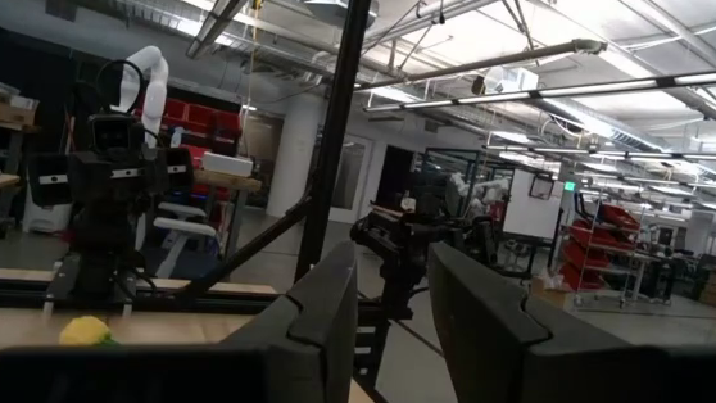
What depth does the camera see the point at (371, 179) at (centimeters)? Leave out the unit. 464.6
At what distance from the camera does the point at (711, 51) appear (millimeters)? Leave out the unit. 3267
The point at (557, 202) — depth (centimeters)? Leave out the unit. 468.2
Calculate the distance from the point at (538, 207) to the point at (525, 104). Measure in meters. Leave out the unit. 1.233
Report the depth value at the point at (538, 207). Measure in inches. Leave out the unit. 182.6
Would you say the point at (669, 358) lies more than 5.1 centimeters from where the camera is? No
